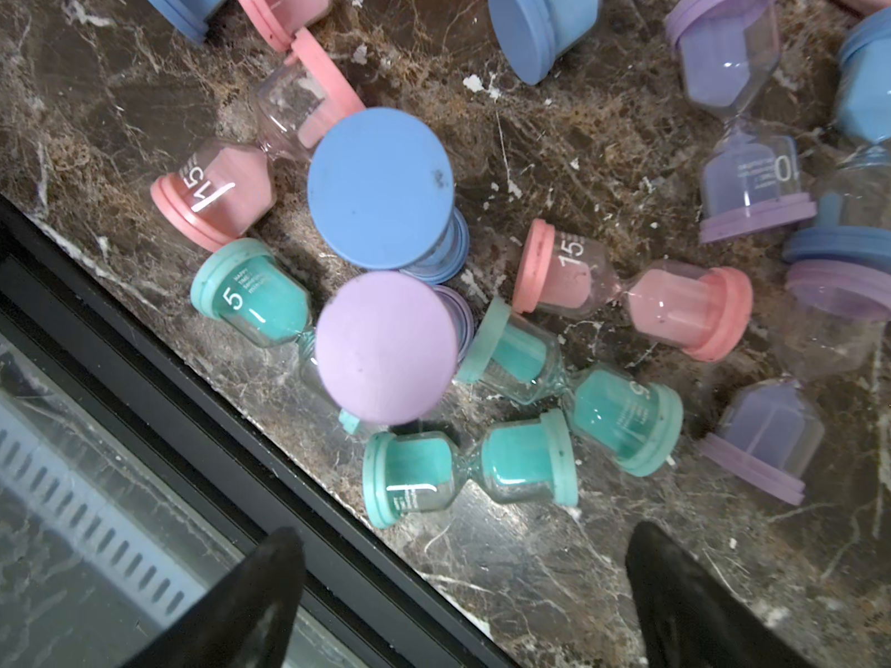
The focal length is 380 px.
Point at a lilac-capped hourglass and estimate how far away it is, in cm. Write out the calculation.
Pixel: (386, 347)
Edge pixels: (355, 416), (418, 279)
Size in pixels = sqrt((418 - 355)^2 + (416 - 279)^2) = 151 px
Actual size: about 4.2 cm
Depth = focal length * actual size / size in pixels = 380 * 4.2 / 151 = 10.6 cm
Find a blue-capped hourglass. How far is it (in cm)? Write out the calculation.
Pixel: (382, 187)
Edge pixels: (313, 219), (454, 183)
Size in pixels = sqrt((454 - 313)^2 + (219 - 183)^2) = 146 px
Actual size: about 4.3 cm
Depth = focal length * actual size / size in pixels = 380 * 4.3 / 146 = 11.2 cm
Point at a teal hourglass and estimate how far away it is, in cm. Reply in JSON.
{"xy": [470, 468], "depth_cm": 18.8}
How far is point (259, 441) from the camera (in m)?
0.22
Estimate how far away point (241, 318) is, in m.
0.18
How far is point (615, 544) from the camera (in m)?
0.21
